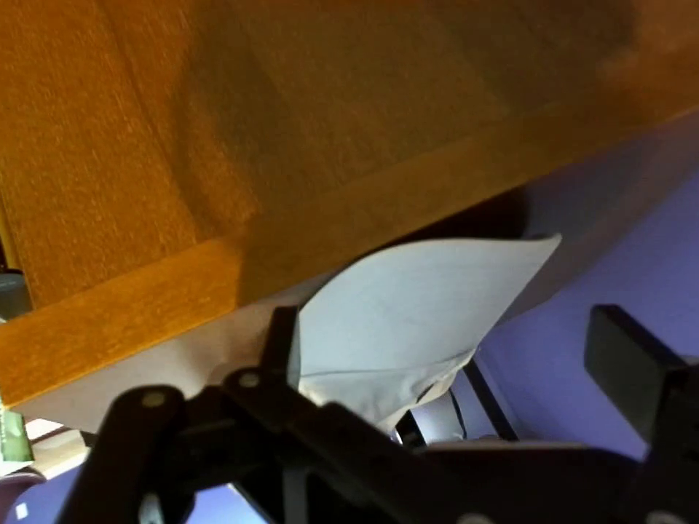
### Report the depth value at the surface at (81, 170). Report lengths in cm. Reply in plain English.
22.0 cm, roughly.

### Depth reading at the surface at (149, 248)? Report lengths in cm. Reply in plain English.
Estimated at 20.5 cm.

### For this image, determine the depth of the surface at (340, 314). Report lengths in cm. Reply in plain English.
Close to 21.4 cm.

